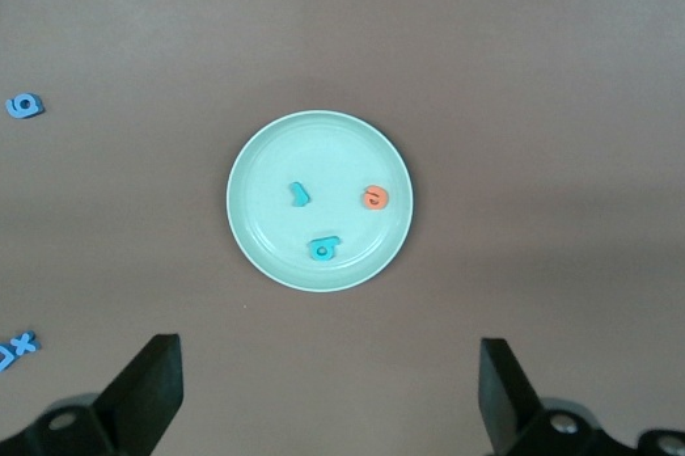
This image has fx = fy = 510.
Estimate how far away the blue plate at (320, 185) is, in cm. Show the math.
Actual span ≈ 19.8 cm
Edges: (227, 201), (411, 201)
Apparent span = 411 - 227 = 184 px
Depth = focal length · actual span / apparent span = 510 · 19.8 / 184 = 54.9 cm
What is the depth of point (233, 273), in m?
0.58
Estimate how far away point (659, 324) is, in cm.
58.4
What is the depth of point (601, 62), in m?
0.54
